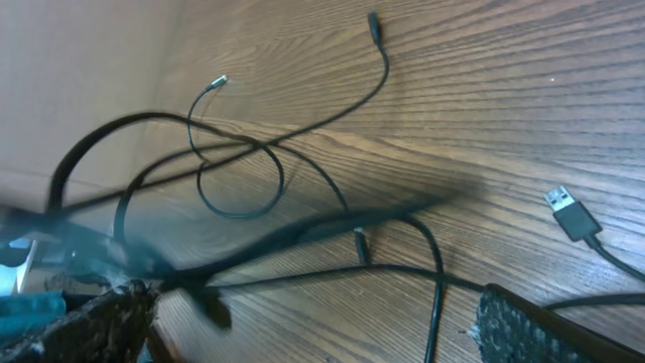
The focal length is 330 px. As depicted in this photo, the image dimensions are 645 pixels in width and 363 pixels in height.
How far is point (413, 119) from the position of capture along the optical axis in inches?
10.94

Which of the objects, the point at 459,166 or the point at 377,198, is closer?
the point at 459,166

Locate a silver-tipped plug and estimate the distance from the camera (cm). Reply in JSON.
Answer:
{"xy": [218, 83], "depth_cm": 58.4}

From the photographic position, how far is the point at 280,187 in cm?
38.6

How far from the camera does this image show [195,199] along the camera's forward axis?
1.773 feet

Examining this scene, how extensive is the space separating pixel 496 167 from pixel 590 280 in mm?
83

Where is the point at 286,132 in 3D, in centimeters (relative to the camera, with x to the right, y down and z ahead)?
(-4.0, -5.8, 40.3)

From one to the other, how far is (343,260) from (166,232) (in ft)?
1.383

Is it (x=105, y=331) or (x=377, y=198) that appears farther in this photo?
(x=377, y=198)

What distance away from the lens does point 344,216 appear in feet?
1.010

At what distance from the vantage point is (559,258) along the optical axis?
0.612 feet

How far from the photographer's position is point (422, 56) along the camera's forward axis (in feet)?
0.939

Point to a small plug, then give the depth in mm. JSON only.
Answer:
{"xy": [375, 24], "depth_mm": 333}

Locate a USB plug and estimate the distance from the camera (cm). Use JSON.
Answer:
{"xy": [569, 211], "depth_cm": 18.7}

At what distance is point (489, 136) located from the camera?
230 millimetres

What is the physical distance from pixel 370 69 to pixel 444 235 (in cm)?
18.1

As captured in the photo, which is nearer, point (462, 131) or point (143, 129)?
point (462, 131)

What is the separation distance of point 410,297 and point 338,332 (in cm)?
7.8

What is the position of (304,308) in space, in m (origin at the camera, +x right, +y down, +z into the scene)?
(-0.014, 0.124, 0.315)

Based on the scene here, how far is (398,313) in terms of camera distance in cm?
24.8
